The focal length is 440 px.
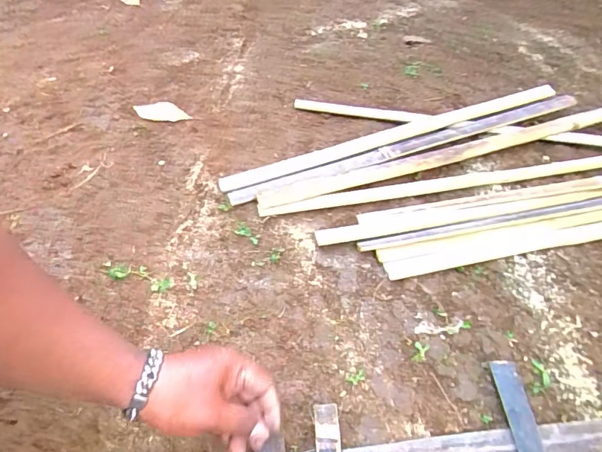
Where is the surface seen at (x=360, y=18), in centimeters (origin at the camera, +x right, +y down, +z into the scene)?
(15.1, -52.9, 113.2)

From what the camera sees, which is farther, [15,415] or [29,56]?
[29,56]

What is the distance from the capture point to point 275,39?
1068 mm

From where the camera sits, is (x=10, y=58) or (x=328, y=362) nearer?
(x=328, y=362)

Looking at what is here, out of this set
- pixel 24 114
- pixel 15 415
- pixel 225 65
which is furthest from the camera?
pixel 225 65

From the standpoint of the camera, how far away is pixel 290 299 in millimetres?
565

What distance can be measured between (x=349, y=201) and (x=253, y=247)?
16.2 centimetres

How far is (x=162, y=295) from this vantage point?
58.2 centimetres

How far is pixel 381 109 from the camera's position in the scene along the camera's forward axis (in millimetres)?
845

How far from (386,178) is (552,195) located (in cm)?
24.4

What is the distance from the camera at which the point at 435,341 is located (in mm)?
520

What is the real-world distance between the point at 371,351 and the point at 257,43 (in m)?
0.807

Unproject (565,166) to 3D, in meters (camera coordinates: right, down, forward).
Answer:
(0.430, -0.096, 0.719)

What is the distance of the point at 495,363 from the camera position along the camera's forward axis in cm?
48.7

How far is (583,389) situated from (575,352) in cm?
4.5

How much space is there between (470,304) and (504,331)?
4.9 centimetres

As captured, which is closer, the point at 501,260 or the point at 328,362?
the point at 328,362

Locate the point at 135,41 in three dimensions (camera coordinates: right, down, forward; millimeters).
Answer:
(-404, -452, 1083)

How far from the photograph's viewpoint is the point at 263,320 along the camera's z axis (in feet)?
1.799

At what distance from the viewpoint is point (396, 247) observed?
60.4 centimetres

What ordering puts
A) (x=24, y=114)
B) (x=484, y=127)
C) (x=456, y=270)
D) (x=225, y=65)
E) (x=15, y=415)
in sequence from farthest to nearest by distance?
(x=225, y=65) > (x=24, y=114) > (x=484, y=127) > (x=456, y=270) > (x=15, y=415)

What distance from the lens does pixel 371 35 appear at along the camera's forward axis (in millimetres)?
1069

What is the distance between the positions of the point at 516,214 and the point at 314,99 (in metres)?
0.448
